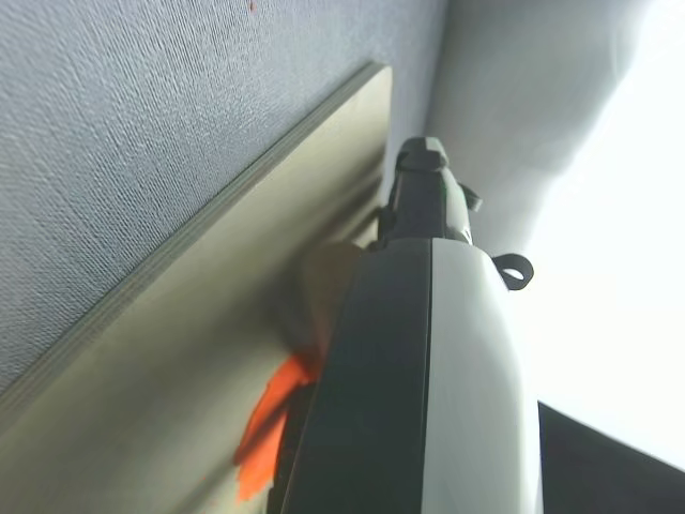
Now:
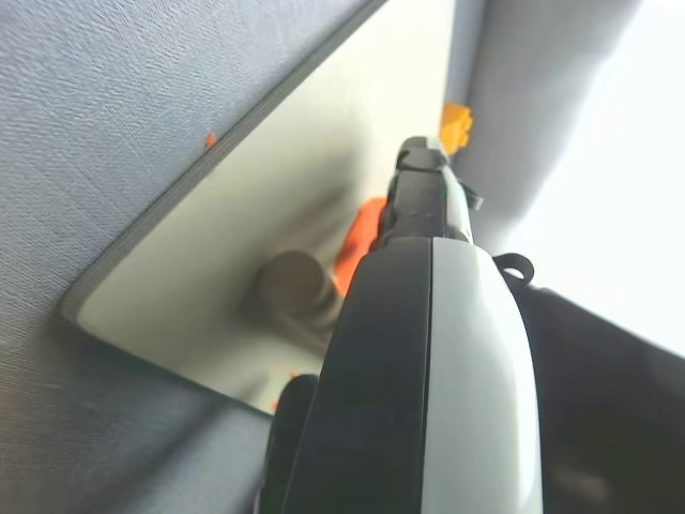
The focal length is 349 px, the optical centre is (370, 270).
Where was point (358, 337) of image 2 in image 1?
on the gripper
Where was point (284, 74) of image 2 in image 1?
[86, 303]
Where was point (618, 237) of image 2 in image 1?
[574, 338]
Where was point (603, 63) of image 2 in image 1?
[552, 181]
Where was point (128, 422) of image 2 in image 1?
out of view
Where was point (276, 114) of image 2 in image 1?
[59, 382]
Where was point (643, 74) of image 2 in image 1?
[594, 193]
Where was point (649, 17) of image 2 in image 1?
[598, 141]
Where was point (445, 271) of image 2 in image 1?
moved
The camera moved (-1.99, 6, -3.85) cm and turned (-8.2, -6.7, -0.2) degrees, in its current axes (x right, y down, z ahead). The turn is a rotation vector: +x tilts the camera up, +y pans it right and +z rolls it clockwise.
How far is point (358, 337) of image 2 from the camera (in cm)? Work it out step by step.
In image 1: it moves with the camera, so can't triangulate
Depth ≈ 6.4 cm
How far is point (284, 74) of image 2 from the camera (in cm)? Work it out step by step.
In image 1: (86, 303)
Lens distortion: too large to triangulate
Depth ≈ 11.1 cm
